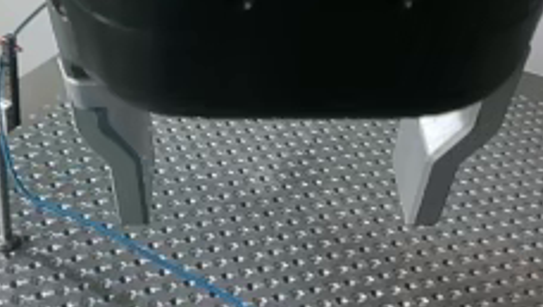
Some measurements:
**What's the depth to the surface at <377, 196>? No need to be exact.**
62 cm

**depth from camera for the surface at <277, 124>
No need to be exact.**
68 cm

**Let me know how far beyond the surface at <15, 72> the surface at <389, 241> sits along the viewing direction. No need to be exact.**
15 cm

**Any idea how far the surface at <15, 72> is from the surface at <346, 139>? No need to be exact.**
35 cm

